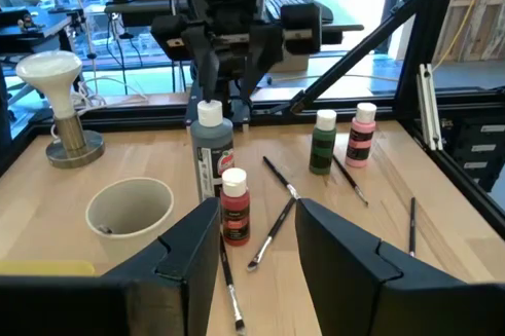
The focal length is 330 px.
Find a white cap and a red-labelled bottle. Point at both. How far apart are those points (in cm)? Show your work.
White cap: at (233, 176), depth ~ 36.4 cm
Red-labelled bottle: at (236, 196), depth ~ 36.6 cm
Difference in the image plane ~ 2.3 cm
Depth difference = 36.6 - 36.4 = 0.2 cm
Distance = sqrt(difference in the image plane**2 + depth difference**2) = sqrt(2.3**2 + 0.2**2) = 2.3 cm
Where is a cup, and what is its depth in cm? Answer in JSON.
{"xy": [131, 208], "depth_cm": 36.0}
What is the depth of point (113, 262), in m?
0.322
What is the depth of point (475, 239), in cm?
40.1
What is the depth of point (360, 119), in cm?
49.0
